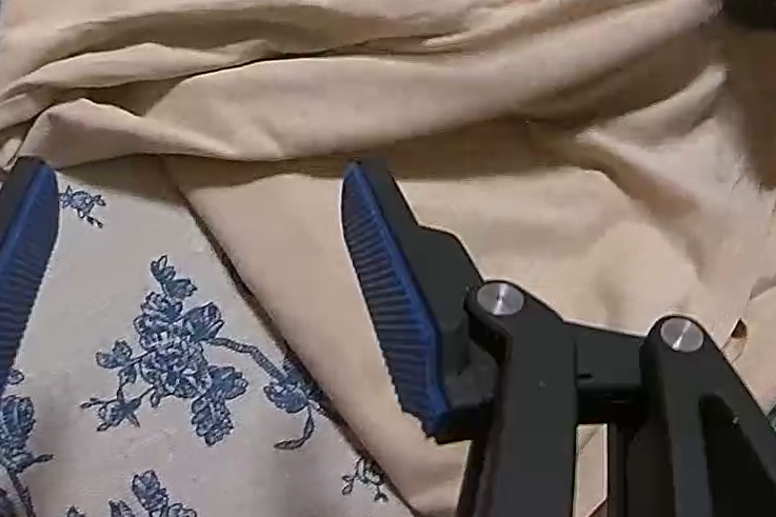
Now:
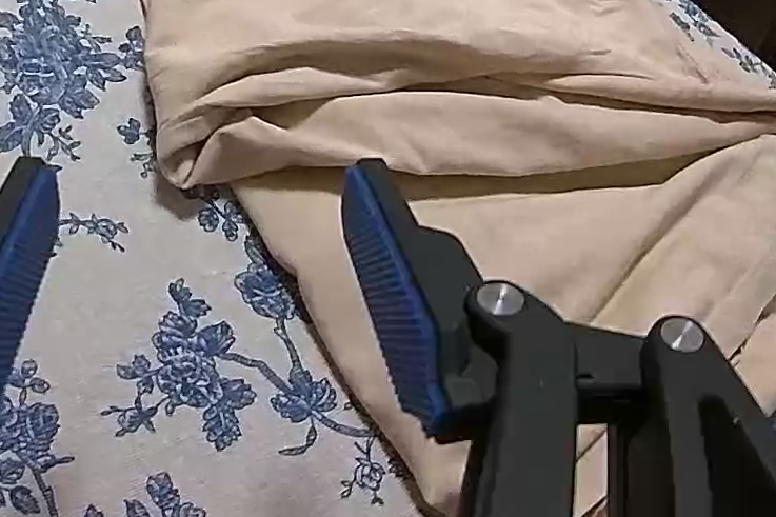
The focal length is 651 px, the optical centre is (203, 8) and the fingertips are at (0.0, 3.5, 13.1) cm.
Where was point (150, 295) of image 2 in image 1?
[129, 274]
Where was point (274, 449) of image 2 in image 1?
[270, 442]
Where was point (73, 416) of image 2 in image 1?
[50, 409]
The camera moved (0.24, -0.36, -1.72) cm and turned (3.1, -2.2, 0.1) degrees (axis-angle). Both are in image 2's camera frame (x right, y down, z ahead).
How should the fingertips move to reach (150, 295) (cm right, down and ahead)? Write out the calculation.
In image 1: (129, 274)
Lens distortion: too large to triangulate
Depth ≈ 18.7 cm
Right of the camera ≈ -1.7 cm
Down from the camera ≈ 8.9 cm
From the fingertips = (right, down, depth) - fingertips = (-1.7, 8.9, 18.7) - (0.0, 3.5, 13.1) = (-1.7, 5.4, 5.6) cm
Would closing now pinch that exact spot? no
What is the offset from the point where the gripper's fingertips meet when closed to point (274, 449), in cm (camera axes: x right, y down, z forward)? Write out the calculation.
In image 1: (270, 442)
Lens distortion: too large to triangulate
Depth ≈ 14.8 cm
Right of the camera ≈ 1.9 cm
Down from the camera ≈ 12.1 cm
From the fingertips = (right, down, depth) - fingertips = (1.9, 12.1, 14.8) - (0.0, 3.5, 13.1) = (1.9, 8.6, 1.7) cm
Would closing now pinch that exact spot? no
